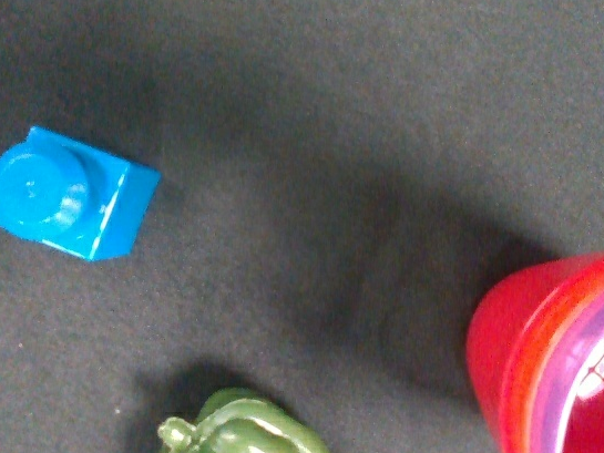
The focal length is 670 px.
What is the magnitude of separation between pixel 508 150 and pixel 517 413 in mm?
118

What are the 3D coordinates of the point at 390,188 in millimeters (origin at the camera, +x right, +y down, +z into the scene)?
(30, -13, 230)

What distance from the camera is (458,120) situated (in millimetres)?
229

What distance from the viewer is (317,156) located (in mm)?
231

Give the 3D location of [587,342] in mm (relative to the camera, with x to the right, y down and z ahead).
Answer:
(53, 22, 126)

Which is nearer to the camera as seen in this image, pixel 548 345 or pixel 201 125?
pixel 548 345

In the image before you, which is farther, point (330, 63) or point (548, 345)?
point (330, 63)

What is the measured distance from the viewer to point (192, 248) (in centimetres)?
23.3

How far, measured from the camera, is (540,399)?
0.417ft

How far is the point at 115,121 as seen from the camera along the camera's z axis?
0.233 m

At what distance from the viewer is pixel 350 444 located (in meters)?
0.232

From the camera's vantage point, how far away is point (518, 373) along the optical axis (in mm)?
137

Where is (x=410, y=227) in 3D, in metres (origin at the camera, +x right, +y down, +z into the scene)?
(0.037, 0.000, 0.230)

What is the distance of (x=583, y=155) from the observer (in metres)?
0.228

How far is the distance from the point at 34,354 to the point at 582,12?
0.220m

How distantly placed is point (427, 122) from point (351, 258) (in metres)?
0.053

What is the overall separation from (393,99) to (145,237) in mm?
98

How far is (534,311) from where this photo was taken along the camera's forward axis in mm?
146

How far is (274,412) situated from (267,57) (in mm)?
118

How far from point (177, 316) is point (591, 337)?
0.145 metres

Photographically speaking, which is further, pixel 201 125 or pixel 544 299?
pixel 201 125
